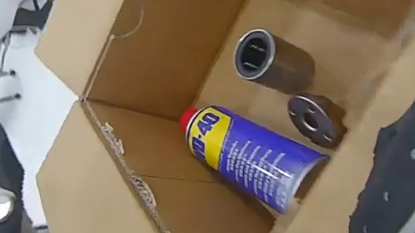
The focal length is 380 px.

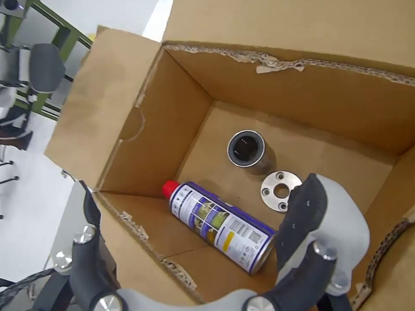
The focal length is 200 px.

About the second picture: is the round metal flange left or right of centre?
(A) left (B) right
B

